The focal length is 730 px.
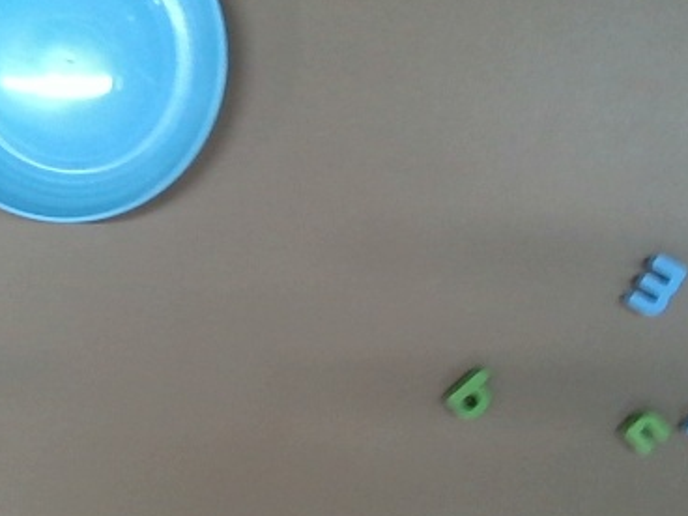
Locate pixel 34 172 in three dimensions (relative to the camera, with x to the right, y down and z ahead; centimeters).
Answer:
(-19.7, -5.5, 44.6)

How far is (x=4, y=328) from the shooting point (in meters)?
0.465

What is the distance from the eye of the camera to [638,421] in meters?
0.514

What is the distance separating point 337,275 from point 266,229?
0.185ft

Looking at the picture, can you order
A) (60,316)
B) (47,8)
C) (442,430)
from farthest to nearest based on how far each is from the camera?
(442,430)
(60,316)
(47,8)

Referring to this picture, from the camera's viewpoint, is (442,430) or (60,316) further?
(442,430)

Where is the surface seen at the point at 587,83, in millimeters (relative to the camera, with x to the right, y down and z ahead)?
(151, -109, 486)

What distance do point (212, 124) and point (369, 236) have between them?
125mm

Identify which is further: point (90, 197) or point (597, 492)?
point (597, 492)

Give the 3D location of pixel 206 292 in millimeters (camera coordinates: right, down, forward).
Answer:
(-92, 23, 477)

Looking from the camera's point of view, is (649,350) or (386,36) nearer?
(386,36)

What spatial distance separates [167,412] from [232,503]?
0.082m

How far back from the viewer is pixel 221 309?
0.479 m

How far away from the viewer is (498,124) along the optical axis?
1.584 ft

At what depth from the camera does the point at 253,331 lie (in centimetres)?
48.4

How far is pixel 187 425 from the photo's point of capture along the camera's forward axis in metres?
0.487

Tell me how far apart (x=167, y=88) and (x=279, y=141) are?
7.7 centimetres

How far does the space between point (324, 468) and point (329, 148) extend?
219mm

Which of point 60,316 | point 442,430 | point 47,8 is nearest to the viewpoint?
point 47,8

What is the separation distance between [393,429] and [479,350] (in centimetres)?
7.9

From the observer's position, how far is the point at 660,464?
0.527 m

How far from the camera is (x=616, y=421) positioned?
519 millimetres

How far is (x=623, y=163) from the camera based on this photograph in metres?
0.495
